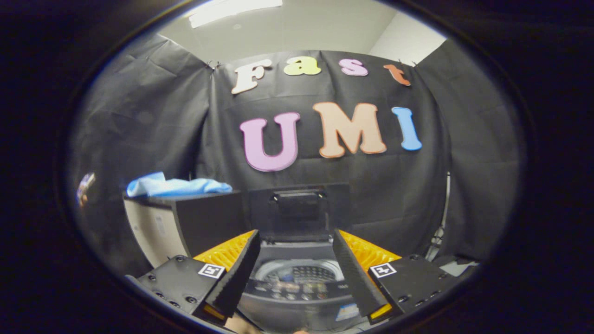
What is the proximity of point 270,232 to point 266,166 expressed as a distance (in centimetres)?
35.2

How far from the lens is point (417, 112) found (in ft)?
2.04

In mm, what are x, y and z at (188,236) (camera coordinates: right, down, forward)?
(-216, 140, 208)

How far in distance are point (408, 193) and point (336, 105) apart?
60.9 centimetres

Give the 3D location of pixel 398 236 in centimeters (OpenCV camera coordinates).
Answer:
(51.0, 37.7, 60.4)

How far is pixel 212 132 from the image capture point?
732 mm

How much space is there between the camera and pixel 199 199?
26.8cm

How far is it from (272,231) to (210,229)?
0.23 m

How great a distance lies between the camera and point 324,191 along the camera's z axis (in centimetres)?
46.5

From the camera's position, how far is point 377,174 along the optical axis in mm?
633

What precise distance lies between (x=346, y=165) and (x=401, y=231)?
0.50m

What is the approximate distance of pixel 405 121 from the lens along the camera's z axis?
62.9cm

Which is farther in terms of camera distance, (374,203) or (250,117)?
(250,117)

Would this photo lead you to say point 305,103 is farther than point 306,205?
Yes

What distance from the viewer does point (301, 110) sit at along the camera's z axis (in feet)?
2.19

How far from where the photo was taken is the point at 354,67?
659 mm

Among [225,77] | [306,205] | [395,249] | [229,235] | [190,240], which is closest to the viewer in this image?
[190,240]

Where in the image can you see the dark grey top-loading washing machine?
(297, 297)
